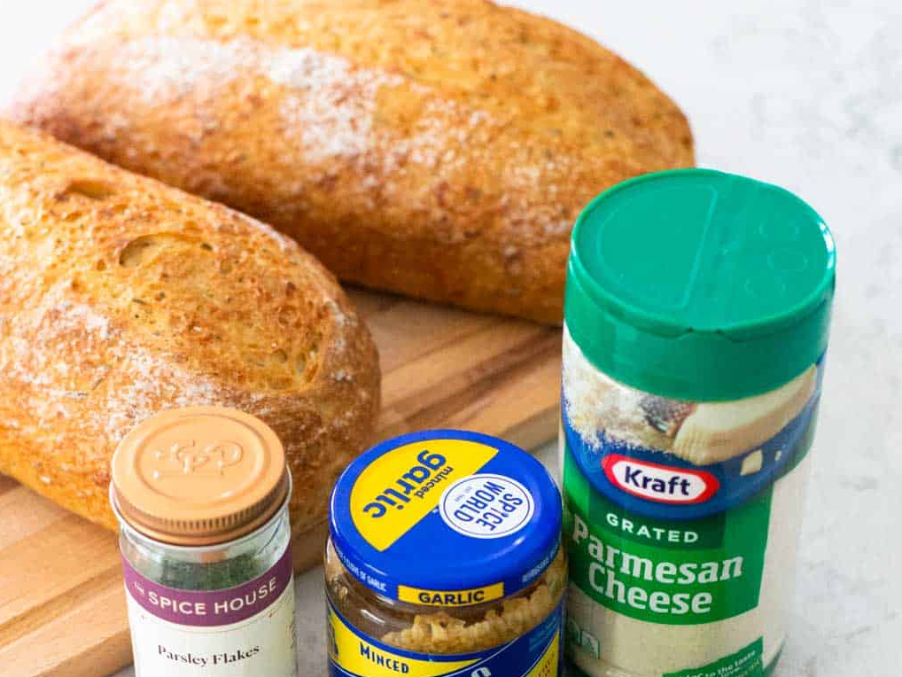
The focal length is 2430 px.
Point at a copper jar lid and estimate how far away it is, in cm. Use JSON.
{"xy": [199, 474], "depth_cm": 64.7}
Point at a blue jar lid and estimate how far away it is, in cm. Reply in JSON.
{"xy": [445, 519], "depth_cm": 66.7}
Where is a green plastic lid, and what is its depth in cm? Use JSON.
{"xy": [700, 284], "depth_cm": 62.8}
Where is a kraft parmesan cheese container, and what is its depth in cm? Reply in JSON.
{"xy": [689, 432], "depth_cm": 63.8}
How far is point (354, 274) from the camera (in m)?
0.866
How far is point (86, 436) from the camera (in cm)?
73.6
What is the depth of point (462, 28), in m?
0.844
